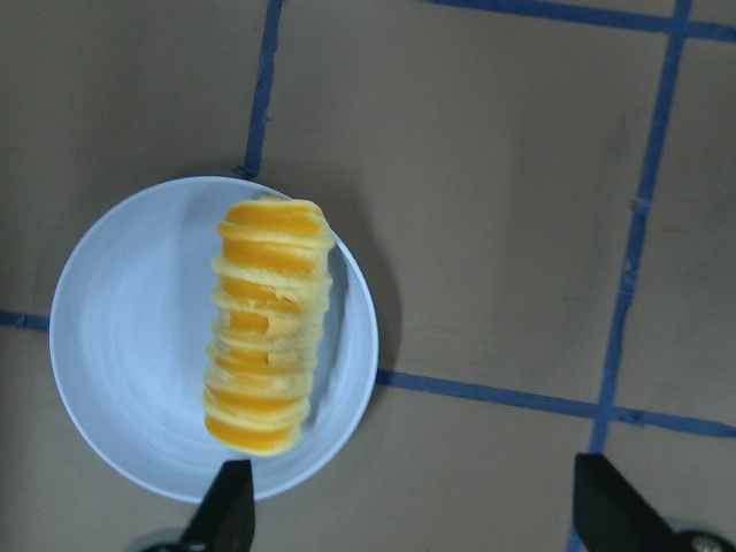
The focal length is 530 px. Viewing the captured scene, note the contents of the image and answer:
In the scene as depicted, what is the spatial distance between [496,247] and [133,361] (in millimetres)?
243

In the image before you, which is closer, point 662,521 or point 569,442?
point 662,521

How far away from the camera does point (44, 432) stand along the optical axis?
358 millimetres

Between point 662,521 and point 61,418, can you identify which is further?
point 61,418

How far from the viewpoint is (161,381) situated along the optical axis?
34.8 cm

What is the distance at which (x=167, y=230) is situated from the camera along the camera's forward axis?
13.17 inches

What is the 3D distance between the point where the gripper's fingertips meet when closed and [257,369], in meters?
0.151

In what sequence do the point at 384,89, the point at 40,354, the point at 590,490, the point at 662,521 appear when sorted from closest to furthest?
the point at 662,521, the point at 590,490, the point at 384,89, the point at 40,354

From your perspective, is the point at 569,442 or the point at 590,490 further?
the point at 569,442

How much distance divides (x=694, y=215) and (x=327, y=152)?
22.7 centimetres

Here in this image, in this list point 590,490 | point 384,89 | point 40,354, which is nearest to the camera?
point 590,490

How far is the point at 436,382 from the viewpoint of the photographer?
0.340m

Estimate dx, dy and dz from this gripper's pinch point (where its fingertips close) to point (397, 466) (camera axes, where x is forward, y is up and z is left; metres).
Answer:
(0.185, -0.065, -0.006)

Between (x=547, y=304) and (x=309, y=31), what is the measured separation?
0.223m

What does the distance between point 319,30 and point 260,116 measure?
63 mm

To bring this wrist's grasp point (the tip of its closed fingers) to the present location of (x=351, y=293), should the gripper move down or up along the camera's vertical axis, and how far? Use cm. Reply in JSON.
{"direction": "up", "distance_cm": 4.7}

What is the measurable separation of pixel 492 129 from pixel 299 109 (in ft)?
0.391

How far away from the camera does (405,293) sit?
33.7 centimetres

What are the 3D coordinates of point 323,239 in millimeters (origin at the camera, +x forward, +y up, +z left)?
(294, 20, 26)

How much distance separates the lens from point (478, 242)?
33.1cm

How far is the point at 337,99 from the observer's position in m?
0.329

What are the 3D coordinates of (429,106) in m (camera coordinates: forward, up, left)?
(0.327, 0.104, -0.036)

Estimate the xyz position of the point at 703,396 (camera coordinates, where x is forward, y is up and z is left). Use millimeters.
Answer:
(331, -75, -207)

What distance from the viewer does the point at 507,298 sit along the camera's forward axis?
0.333m

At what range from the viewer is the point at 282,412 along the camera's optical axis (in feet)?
0.975

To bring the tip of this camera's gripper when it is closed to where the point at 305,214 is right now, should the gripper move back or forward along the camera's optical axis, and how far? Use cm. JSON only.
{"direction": "forward", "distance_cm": 13.1}

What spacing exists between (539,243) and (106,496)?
1.082 feet
